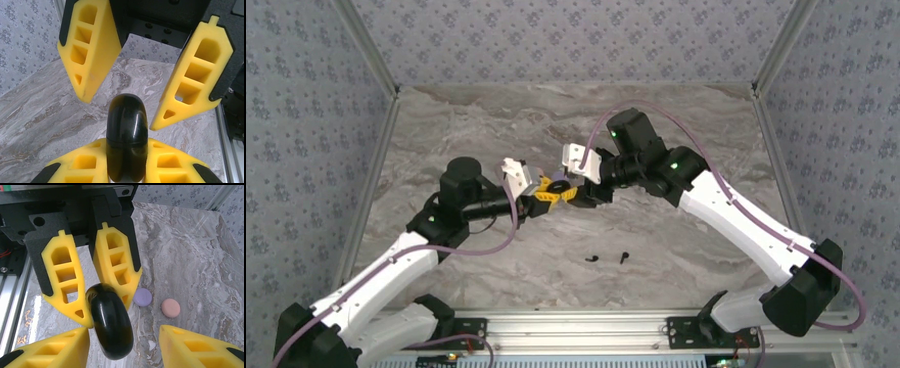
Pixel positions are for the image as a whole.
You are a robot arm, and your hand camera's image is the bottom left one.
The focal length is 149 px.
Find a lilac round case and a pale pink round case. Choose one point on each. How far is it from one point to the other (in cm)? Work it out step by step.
Lilac round case: at (142, 297), depth ≈ 37.8 cm
Pale pink round case: at (170, 308), depth ≈ 37.8 cm
Gap in the image plane ≈ 7.8 cm
Depth gap = 37.8 - 37.8 = 0.0 cm
Straight-line distance = sqrt(gap in the image plane^2 + depth gap^2) = sqrt(7.8^2 + 0.0^2) = 7.8 cm
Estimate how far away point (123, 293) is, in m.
0.103
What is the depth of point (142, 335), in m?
0.353
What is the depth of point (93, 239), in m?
0.115
